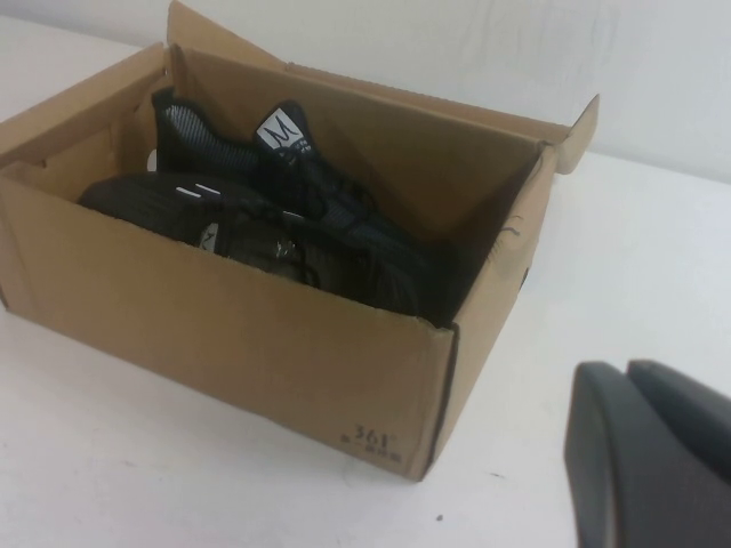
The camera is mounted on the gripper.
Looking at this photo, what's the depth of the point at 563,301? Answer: About 0.523 m
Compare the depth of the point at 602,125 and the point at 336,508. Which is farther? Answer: The point at 602,125
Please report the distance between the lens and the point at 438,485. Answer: About 0.391 m
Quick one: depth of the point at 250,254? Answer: About 0.420 m
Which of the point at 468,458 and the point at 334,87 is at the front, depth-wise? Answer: The point at 468,458
